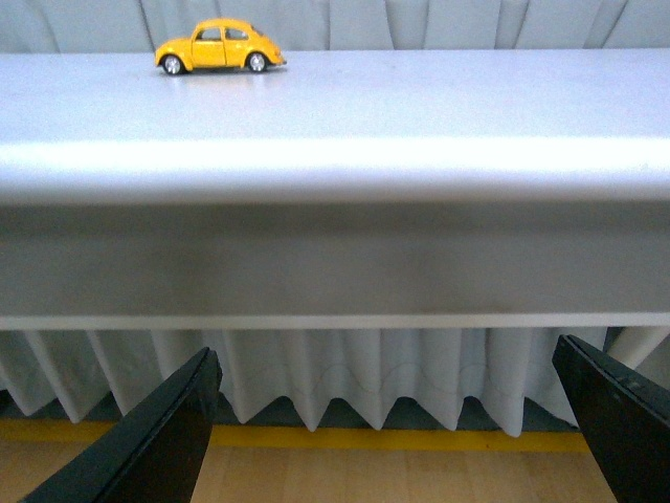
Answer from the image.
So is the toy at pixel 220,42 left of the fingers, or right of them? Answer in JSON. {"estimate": "left"}
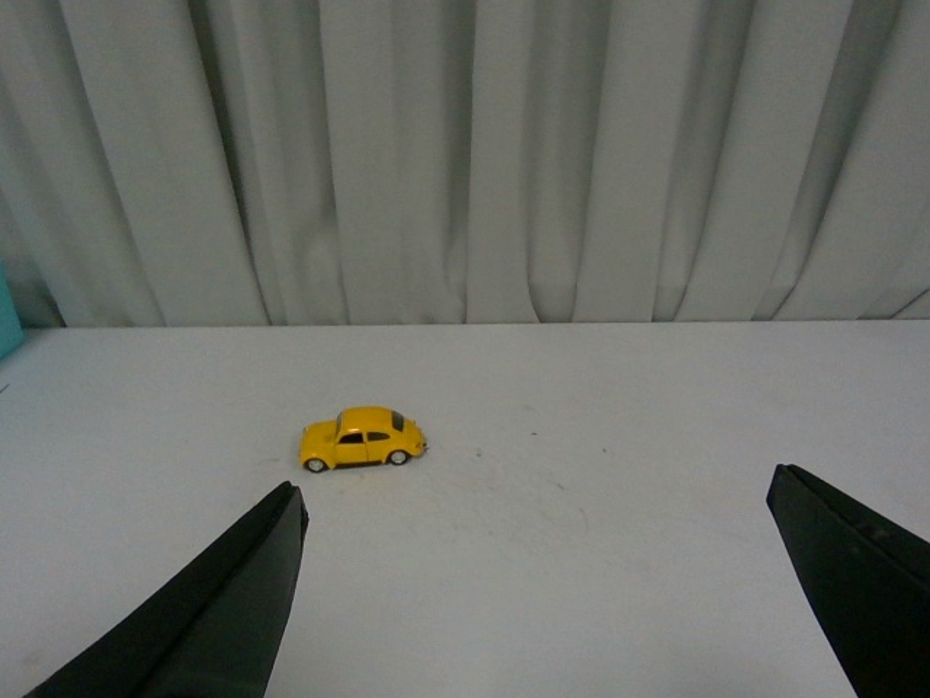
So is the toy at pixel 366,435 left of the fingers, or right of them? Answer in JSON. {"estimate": "left"}
